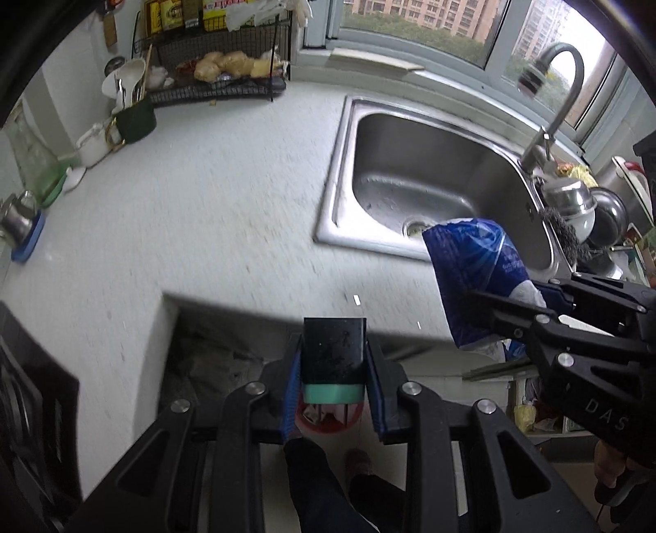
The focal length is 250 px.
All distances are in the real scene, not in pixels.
the spot at (x=505, y=101) ↔ the spot at (x=427, y=162) distance:
36 cm
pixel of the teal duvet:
not in this picture
range to the spot at (x=345, y=460):
75 cm
can see the red bin:
yes
